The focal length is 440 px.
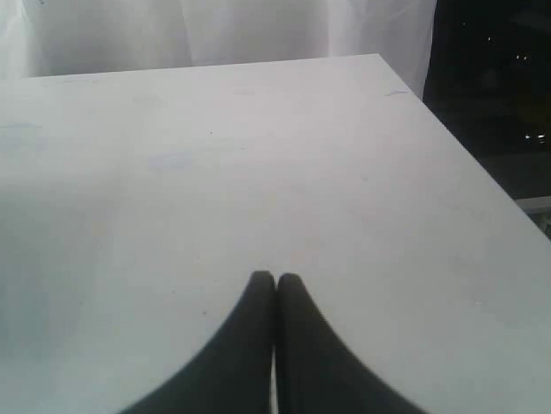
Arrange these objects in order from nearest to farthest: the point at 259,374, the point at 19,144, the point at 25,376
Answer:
the point at 259,374 < the point at 25,376 < the point at 19,144

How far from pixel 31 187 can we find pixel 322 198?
28.8cm

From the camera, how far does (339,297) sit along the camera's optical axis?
1.014ft

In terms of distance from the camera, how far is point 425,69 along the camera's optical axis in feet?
2.791

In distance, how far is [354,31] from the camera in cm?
78.0

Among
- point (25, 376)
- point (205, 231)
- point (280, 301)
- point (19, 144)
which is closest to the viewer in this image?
point (280, 301)

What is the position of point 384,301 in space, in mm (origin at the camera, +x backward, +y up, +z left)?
(-304, -65, -75)

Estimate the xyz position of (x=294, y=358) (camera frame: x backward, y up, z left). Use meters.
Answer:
(-0.079, -0.027, -0.003)

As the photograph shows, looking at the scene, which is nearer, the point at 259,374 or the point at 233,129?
the point at 259,374

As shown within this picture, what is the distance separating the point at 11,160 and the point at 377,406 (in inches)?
20.67

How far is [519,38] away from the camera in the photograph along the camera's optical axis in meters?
1.855

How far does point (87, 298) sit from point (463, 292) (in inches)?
10.50

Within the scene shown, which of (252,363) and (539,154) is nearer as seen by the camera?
(252,363)

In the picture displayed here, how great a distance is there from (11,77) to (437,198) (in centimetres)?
70.7

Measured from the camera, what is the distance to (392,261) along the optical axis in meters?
0.334

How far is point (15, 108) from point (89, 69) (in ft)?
0.588

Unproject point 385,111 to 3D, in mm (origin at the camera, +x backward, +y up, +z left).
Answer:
(-544, 120, -138)

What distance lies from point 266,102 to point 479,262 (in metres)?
0.351

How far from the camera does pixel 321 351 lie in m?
0.081

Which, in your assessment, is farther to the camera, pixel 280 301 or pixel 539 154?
pixel 539 154

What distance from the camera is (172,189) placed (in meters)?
0.425

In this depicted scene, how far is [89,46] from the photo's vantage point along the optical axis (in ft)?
2.365

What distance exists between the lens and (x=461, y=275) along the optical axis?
1.051 feet
